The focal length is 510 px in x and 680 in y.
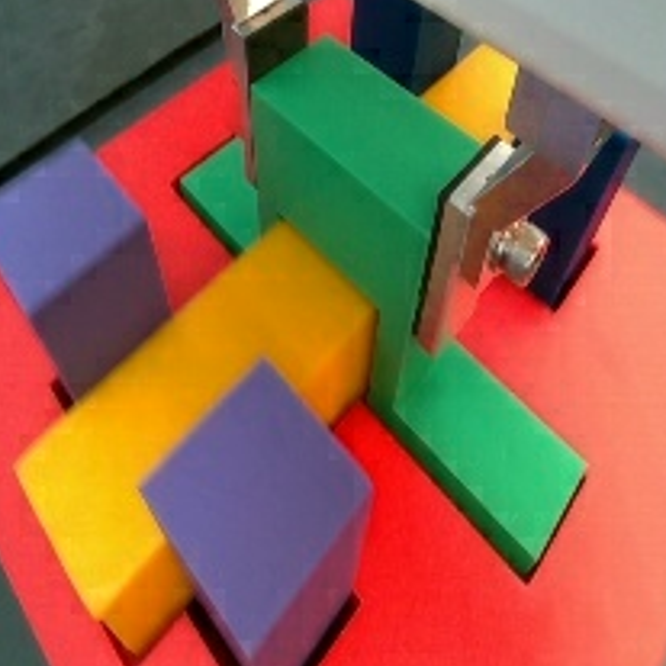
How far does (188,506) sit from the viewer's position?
86 millimetres

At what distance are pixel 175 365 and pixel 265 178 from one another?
0.173 ft

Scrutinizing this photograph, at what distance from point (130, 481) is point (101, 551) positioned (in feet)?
0.042

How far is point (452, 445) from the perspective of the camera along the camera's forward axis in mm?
153

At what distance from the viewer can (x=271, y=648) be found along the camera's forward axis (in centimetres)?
8.4

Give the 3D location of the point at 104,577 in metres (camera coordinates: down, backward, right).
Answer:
(0.038, -0.103, -0.047)

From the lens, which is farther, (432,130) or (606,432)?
(606,432)

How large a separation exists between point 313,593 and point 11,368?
12.4 cm

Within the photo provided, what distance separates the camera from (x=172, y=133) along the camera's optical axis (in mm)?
210

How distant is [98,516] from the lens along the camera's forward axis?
109 mm

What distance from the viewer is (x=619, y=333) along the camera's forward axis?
0.576 ft

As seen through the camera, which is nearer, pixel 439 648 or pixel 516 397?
pixel 439 648

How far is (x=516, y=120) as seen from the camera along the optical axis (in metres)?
0.095

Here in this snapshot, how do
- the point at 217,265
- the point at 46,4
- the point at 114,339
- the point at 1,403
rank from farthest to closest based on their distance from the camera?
the point at 46,4, the point at 217,265, the point at 1,403, the point at 114,339

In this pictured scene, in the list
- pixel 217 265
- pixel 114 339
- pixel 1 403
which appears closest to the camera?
pixel 114 339

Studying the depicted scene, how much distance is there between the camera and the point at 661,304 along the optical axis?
0.182 meters

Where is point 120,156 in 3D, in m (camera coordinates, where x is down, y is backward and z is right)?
(-0.054, -0.203, -0.087)

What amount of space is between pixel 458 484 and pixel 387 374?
32mm

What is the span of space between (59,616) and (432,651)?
96 mm

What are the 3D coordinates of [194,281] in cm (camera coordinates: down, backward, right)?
(-1.4, -17.6, -4.9)

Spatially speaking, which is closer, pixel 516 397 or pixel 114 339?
pixel 114 339

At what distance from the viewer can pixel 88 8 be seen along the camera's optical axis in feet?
0.944

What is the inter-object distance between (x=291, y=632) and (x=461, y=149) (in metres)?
0.094
